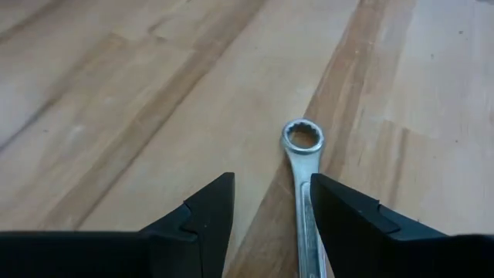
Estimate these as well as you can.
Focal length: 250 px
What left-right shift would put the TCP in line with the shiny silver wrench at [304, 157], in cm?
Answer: right 1.9cm
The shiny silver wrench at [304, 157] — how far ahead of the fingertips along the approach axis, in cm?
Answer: approx. 2.5cm
